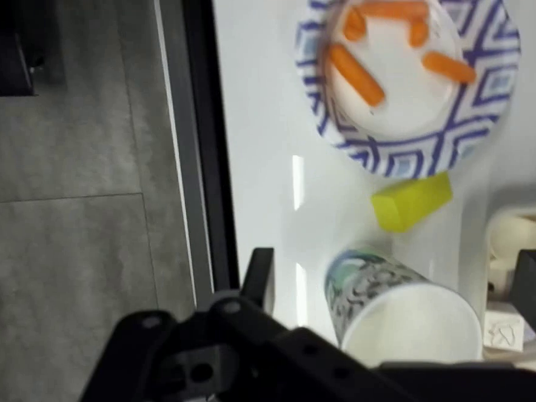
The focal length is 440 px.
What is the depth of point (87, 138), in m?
1.11
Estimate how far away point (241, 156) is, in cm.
32.2
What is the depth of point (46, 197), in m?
1.13
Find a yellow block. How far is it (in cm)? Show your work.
Location: (407, 201)
Edges: (376, 216), (451, 190)
Size in pixels = √((451 - 376)² + (216 - 190)²) = 79 px
Physical size ≈ 6.5 cm
Depth = focal length · physical size / size in pixels = 440 · 6.5 / 79 = 36.2 cm
